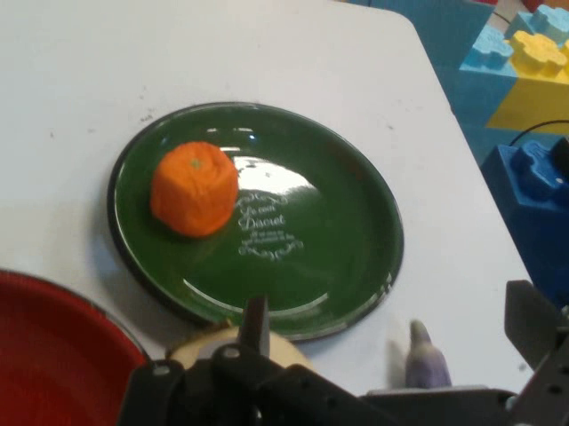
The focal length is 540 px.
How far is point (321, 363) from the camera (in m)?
0.370
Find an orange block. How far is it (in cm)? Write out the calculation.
Location: (193, 189)
Endpoints: (186, 235), (203, 141)
Apparent span = sqrt((203 - 186)^2 + (235 - 141)^2) = 96 px
True span: about 7.2 cm
Distance = focal length * true span / apparent span = 540 * 7.2 / 96 = 40.5 cm
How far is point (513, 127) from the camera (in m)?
1.325
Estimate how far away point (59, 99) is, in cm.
46.2
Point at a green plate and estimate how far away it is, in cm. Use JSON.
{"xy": [355, 267], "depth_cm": 42.8}
